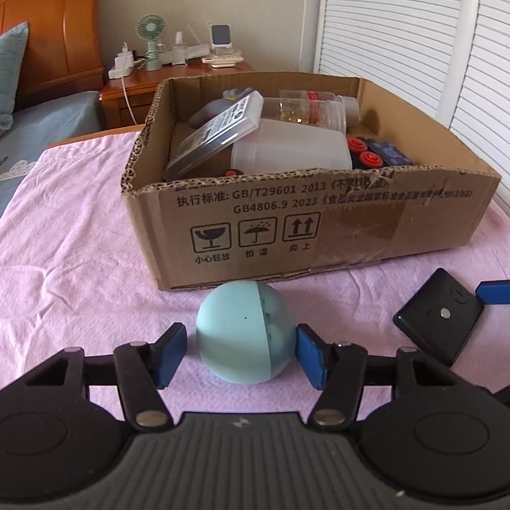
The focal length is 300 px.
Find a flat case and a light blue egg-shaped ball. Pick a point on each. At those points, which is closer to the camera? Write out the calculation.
Flat case: pixel (216, 134), depth ≈ 19.7 cm
Light blue egg-shaped ball: pixel (246, 335), depth ≈ 13.5 cm
Depths: 13.5 < 19.7
Closer to the camera: light blue egg-shaped ball
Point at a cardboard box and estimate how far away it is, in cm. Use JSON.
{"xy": [325, 221], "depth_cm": 15.8}
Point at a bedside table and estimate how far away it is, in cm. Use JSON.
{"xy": [137, 83], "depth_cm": 72.5}
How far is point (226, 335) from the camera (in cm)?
13.7
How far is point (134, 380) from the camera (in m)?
0.076
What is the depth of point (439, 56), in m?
0.456
